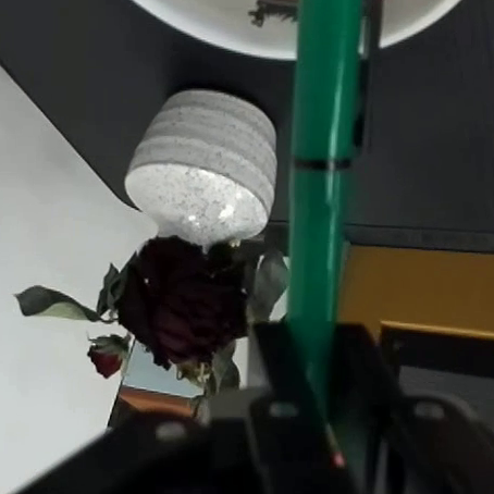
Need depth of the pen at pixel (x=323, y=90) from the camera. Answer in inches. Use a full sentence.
From where the picture was taken, the pen at pixel (x=323, y=90) is about 5.6 inches away.
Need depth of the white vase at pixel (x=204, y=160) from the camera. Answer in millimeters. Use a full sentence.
In camera coordinates, the white vase at pixel (x=204, y=160) has a depth of 374 millimeters.
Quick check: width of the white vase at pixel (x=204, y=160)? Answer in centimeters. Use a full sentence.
The span of the white vase at pixel (x=204, y=160) from edge to edge is 7.0 centimeters.
